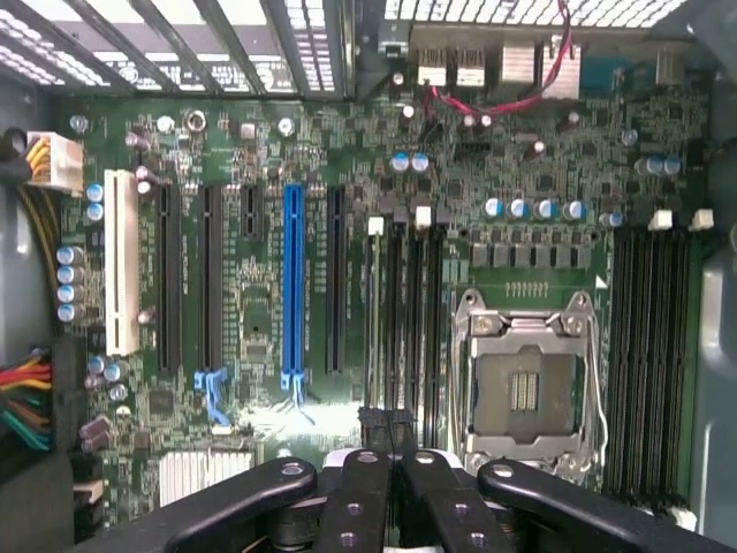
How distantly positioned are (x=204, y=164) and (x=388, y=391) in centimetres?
14.4

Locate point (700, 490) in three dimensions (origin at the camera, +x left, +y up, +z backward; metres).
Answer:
(-0.170, -0.106, -0.229)

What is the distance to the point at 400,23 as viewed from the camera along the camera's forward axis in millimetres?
185

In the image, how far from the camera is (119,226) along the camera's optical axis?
20.8cm

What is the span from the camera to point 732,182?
0.698ft

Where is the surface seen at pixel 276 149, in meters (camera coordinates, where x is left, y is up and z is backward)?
(0.044, 0.065, -0.221)

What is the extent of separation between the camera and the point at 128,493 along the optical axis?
228mm

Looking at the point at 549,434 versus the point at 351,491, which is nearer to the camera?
the point at 351,491

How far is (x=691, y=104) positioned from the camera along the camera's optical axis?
22.7 centimetres

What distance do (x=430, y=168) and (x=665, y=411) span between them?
0.174 metres

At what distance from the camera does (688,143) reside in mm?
227

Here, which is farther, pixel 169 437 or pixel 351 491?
pixel 169 437

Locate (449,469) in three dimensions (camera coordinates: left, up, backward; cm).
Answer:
(-1.9, -4.4, -10.5)

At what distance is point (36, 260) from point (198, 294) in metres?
0.076

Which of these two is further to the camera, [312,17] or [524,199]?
[524,199]

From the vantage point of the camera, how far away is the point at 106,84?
8.04 inches

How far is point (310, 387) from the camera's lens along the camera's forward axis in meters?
0.228

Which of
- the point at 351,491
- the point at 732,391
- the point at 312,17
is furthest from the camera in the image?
the point at 732,391

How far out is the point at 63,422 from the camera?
206mm

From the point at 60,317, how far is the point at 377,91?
187mm

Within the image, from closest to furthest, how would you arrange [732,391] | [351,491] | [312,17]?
[351,491], [312,17], [732,391]

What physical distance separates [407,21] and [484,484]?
0.173m

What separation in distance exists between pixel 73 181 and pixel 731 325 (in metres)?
0.324
